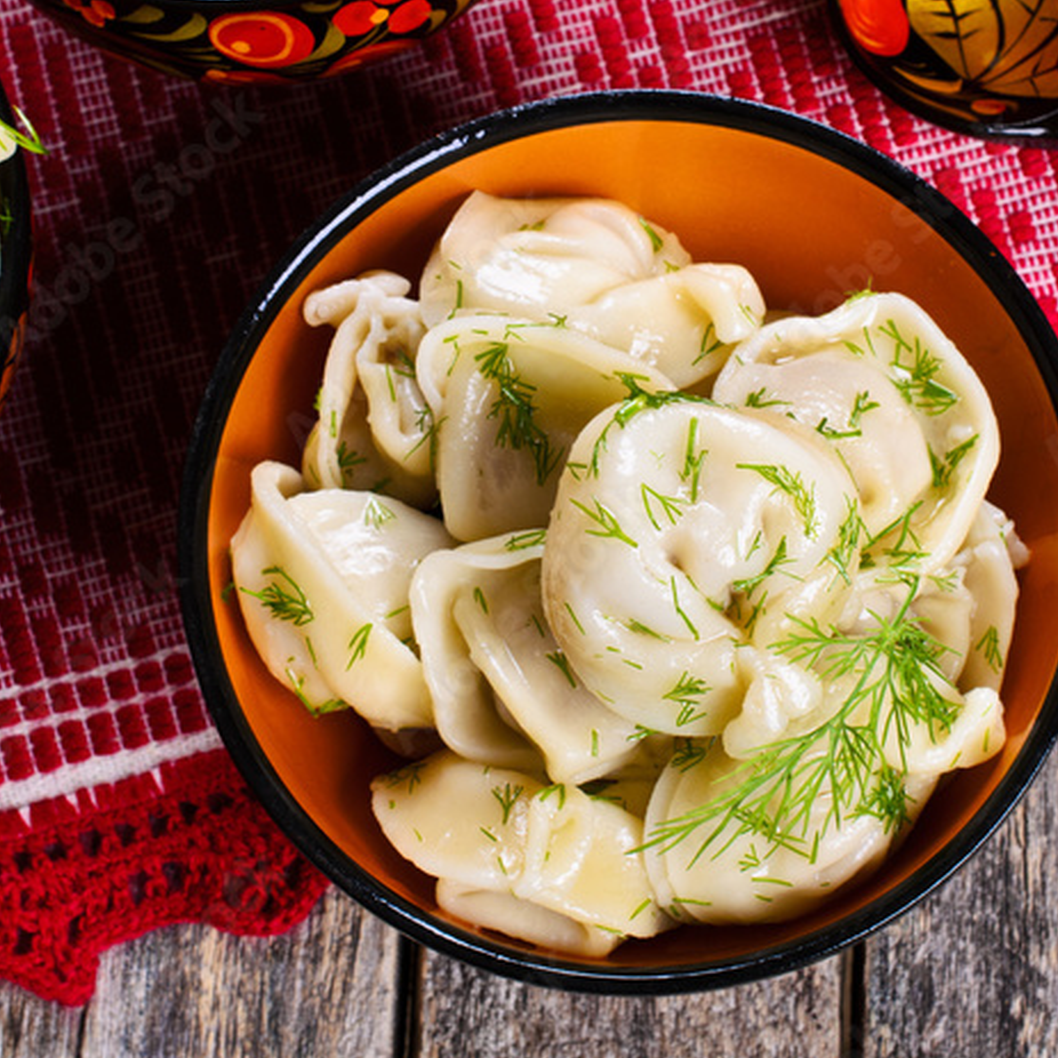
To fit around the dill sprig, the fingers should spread 3.2 cm.
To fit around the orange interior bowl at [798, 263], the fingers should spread 13.9 cm.
